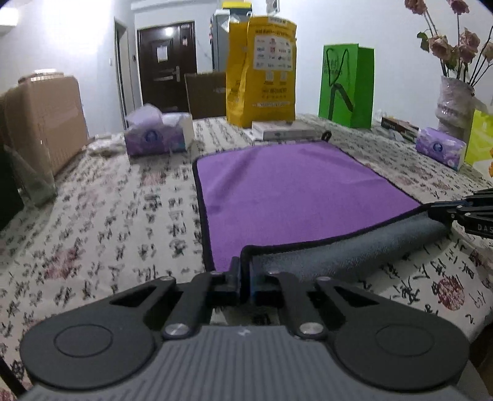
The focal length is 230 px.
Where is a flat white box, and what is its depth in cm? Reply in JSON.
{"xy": [283, 131], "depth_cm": 48.9}
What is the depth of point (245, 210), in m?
0.258
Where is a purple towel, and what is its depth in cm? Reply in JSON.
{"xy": [286, 188], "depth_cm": 29.7}
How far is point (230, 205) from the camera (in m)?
0.267
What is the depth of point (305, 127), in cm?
50.8
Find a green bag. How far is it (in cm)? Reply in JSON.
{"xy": [346, 84], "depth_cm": 58.1}
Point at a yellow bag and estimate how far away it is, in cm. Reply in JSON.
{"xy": [261, 70], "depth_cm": 49.9}
